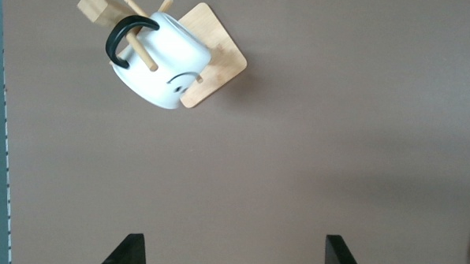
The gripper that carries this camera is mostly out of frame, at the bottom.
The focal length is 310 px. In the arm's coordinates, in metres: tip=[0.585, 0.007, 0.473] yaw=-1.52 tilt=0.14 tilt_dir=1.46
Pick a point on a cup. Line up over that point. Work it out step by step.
Cup: at (165, 61)
Going straight down, the gripper lands at: (281, 150)
Error right in the picture ≈ -0.114 m
Error up in the picture ≈ 0.137 m
Picture right, in the arm's axes = (cos(yaw), sin(yaw)) = (cos(-1.52), sin(-1.52)) = (0.051, -0.999)
Picture up, in the arm's axes = (-sin(yaw), cos(yaw)) = (0.999, 0.051)
Move = error right * picture right + error up * picture up = -0.114 * (0.051, -0.999) + 0.137 * (0.999, 0.051) = (0.131, 0.121) m
New position = tip + move = (0.585, 0.007) + (0.131, 0.121) = (0.716, 0.128) m
Length of the move = sqrt(0.131^2 + 0.121^2) = 0.178 m
Lined up already (within 0.02 m)? 0.178 >= 0.02, so no
